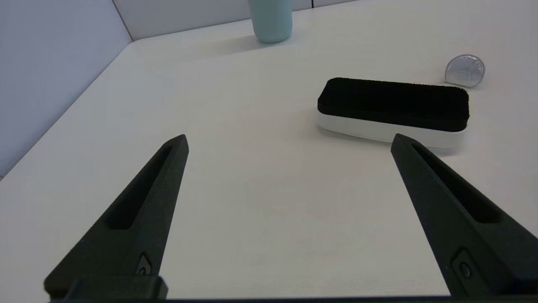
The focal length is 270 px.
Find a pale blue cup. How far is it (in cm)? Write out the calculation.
Position in the image: (270, 32)
Edges: (251, 21), (292, 21)
Apparent span = 292 - 251 = 41 px
Physical span ~ 6.8 cm
Distance = focal length * physical span / apparent span = 270 * 6.8 / 41 = 44.8 cm
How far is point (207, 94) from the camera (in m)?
0.381
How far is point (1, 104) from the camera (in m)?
0.335
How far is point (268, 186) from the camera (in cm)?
23.7
